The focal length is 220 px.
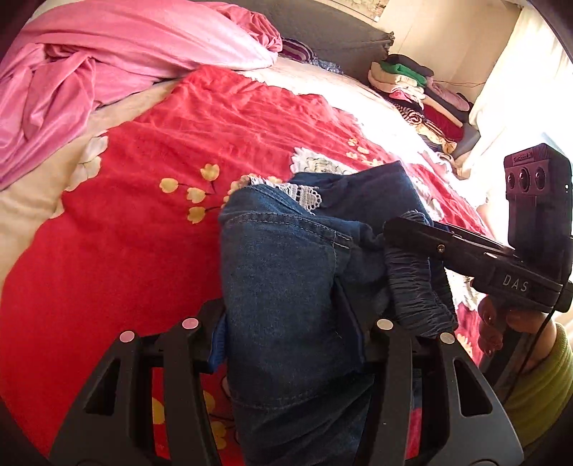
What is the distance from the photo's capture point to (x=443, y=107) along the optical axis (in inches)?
50.35

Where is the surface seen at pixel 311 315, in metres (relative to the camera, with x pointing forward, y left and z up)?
(0.096, -0.012, -0.040)

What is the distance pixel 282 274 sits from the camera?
106mm

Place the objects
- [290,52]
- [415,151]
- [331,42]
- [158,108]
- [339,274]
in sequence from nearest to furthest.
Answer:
1. [339,274]
2. [158,108]
3. [415,151]
4. [290,52]
5. [331,42]

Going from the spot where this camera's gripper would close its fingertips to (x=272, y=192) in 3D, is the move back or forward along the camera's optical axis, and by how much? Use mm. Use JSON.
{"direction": "forward", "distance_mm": 29}

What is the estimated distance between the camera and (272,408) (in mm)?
70

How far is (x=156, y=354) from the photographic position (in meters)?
0.061

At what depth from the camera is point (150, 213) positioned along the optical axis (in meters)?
0.160

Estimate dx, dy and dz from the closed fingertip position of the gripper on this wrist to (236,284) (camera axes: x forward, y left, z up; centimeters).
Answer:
(-3.0, 2.3, 0.8)

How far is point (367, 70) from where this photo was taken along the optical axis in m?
1.515

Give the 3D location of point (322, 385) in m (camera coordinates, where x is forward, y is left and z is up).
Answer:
(0.079, -0.016, -0.070)

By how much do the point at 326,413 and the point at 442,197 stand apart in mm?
512

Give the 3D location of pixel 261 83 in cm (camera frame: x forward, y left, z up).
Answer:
(44.9, 5.9, 35.0)

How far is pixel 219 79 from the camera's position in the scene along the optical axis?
39.9cm

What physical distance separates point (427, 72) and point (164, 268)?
83.72 inches

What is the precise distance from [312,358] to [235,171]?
0.599ft

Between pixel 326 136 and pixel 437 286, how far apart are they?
1.080ft

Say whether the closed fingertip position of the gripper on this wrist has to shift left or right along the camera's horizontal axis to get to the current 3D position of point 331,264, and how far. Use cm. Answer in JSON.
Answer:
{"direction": "right", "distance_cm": 2.5}

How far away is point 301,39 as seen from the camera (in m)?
1.322

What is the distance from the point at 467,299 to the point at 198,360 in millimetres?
348

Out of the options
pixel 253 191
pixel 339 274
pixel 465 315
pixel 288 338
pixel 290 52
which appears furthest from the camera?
pixel 290 52

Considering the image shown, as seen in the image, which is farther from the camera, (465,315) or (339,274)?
(465,315)

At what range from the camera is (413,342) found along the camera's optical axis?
0.065m

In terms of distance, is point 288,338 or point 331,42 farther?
point 331,42

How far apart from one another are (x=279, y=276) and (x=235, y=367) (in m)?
0.049

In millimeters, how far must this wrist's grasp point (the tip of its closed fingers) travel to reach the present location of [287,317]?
38

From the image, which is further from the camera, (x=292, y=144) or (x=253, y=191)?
(x=292, y=144)
